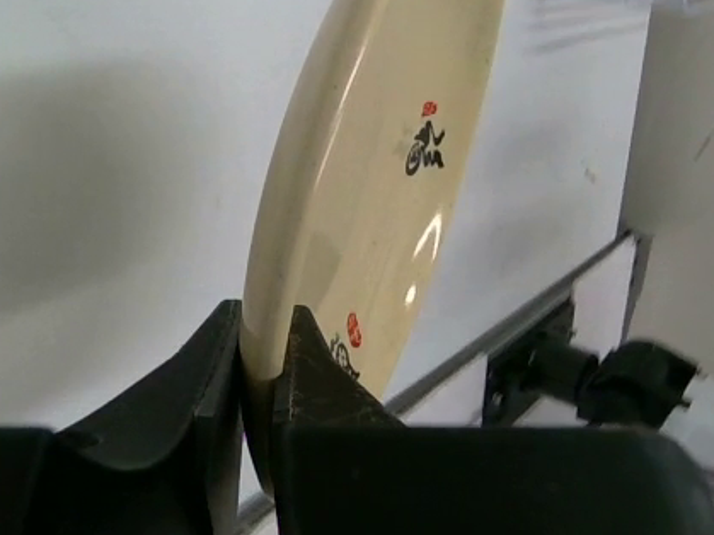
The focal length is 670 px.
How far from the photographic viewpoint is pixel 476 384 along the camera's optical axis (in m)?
0.647

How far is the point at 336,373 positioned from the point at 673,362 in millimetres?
627

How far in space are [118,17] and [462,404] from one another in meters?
0.473

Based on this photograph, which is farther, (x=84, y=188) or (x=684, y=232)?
(x=684, y=232)

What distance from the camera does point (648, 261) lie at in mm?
965

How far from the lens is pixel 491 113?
0.545 m

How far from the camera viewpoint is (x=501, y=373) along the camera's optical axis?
0.682 m

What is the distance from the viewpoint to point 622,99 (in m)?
0.779

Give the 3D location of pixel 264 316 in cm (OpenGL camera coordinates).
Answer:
(-1.5, -0.8, -11.0)

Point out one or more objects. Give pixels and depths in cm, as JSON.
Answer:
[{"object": "tan plate", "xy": [391, 161], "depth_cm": 19.3}]

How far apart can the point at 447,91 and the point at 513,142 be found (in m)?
0.405

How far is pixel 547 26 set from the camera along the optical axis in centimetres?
58.7

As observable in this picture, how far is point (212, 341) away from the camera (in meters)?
0.114

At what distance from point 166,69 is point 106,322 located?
122mm

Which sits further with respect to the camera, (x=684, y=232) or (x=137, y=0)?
(x=684, y=232)

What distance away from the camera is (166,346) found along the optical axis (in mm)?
340

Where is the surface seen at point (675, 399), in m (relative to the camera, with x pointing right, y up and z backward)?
(0.279, -0.116, -0.622)

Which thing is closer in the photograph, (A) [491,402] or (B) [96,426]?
(B) [96,426]
